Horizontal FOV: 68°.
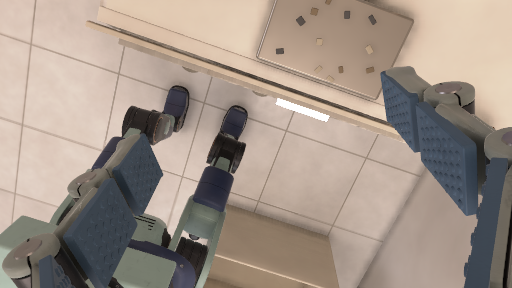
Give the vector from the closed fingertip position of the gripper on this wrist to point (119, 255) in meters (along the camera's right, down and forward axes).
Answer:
(-0.053, 0.044, -0.031)

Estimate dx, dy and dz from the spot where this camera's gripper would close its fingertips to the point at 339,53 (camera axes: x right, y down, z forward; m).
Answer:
(0.132, -0.144, 0.451)

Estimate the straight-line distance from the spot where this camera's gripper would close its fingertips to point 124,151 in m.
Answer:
0.061

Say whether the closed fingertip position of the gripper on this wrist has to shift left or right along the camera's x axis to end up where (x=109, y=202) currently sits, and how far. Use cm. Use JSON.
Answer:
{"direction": "left", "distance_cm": 5.7}

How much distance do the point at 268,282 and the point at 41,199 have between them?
1.150 m

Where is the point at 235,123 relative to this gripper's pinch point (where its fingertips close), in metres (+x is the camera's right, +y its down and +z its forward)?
(-0.086, -0.079, 1.364)

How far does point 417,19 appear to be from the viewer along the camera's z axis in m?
0.612

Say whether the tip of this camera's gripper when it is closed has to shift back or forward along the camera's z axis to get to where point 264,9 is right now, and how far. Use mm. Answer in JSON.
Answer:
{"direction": "forward", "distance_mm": 448}

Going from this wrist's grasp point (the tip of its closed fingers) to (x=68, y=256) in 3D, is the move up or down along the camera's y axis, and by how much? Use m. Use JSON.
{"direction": "down", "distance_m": 0.039}

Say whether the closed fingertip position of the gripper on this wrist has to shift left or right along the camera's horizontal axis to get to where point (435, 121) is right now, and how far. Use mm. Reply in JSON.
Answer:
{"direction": "right", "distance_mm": 51}

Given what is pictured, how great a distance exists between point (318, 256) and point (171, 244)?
0.946 m

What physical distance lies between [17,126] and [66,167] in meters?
0.264

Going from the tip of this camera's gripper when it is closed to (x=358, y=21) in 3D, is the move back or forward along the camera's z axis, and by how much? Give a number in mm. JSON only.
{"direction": "forward", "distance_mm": 432}

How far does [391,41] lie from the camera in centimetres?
61.0

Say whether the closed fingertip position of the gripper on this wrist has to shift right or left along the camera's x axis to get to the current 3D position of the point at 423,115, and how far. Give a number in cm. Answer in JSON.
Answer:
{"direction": "right", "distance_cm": 5.2}

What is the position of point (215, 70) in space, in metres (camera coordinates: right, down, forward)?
(-0.069, -0.126, 0.653)

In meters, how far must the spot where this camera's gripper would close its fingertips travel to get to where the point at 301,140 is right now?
1.451

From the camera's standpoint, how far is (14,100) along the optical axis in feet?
5.284

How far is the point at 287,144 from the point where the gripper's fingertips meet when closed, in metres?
1.454

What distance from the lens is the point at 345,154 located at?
63.84 inches
